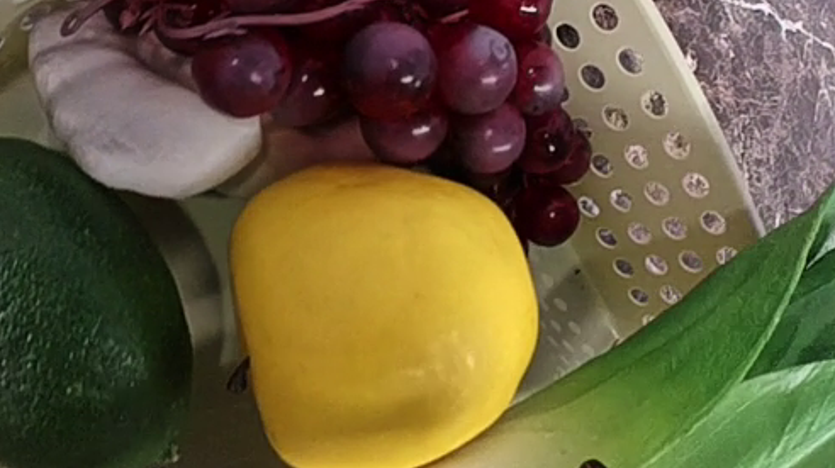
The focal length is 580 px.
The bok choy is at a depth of 4 in.
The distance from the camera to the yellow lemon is 4 in.
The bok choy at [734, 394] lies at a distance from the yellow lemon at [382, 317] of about 3 in.
